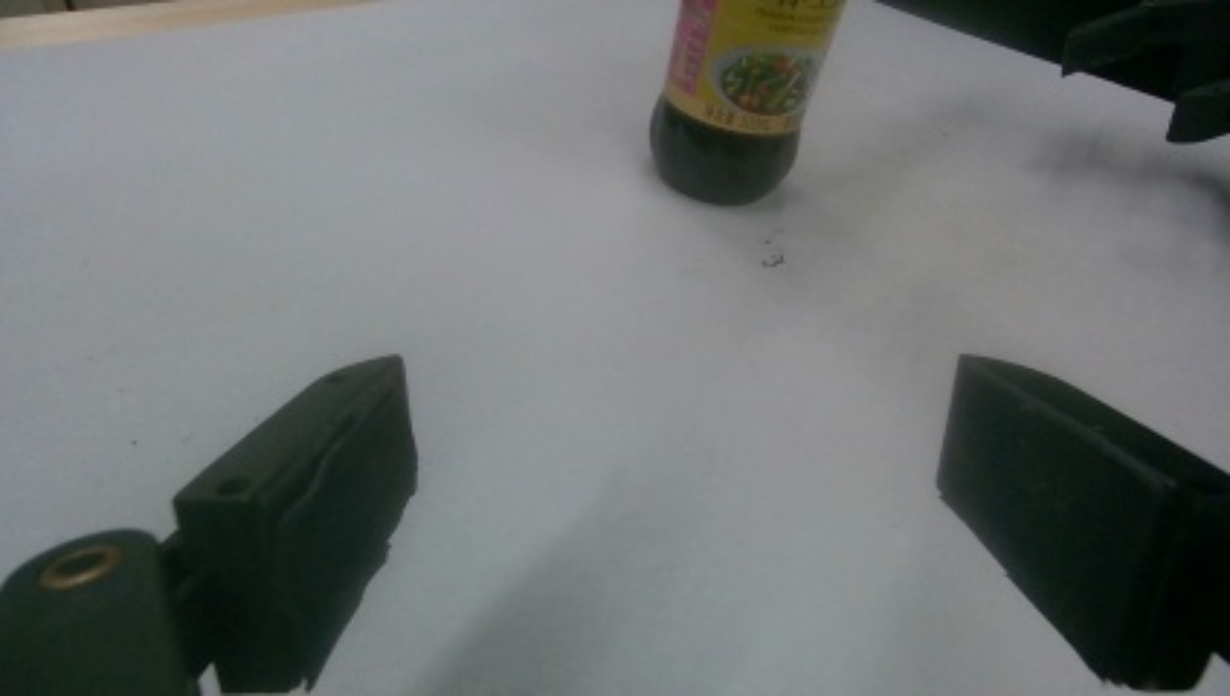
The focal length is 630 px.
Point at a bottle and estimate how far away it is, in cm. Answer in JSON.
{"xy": [749, 50], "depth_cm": 22.6}
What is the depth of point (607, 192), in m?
0.270
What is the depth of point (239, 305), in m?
0.194
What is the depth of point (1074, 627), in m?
0.071
